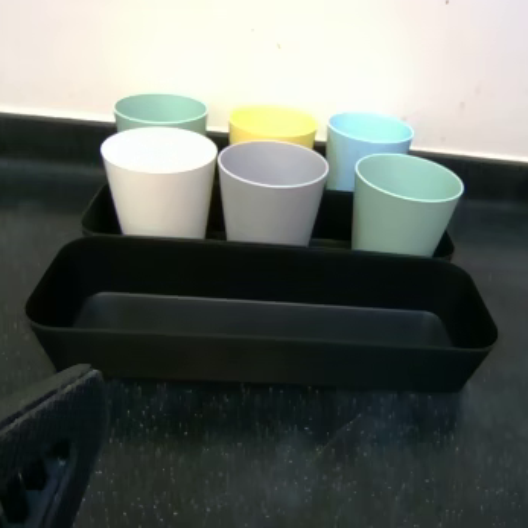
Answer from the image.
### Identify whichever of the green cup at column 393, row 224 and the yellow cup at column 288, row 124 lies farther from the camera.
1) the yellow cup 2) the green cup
1)

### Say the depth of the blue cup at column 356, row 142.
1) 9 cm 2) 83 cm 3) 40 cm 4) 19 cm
3)

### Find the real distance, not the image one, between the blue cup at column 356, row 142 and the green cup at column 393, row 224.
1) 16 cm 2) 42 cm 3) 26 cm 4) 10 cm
4)

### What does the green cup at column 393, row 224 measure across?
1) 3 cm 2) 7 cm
2)

